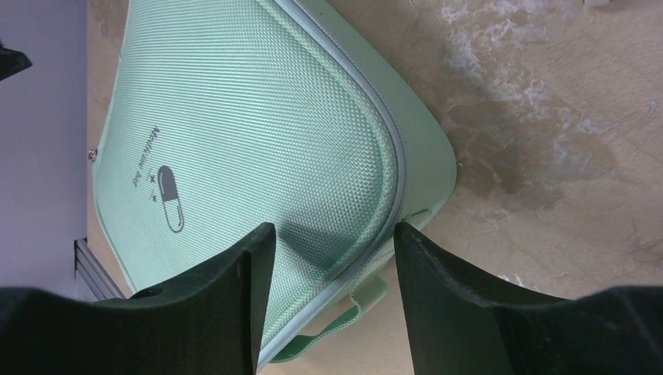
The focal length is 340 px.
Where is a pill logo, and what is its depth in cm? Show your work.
Position in the image: (171, 202)
Edge pixels: (163, 165), (177, 232)
Size in the image = √((177 - 163)² + (232 - 165)²) = 68 px
Physical size ≈ 4.1 cm
Distance = focal length · physical size / size in the image = 340 · 4.1 / 68 = 20.5 cm
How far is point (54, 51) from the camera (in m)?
0.461
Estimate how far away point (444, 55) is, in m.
0.193
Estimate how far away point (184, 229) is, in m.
0.196
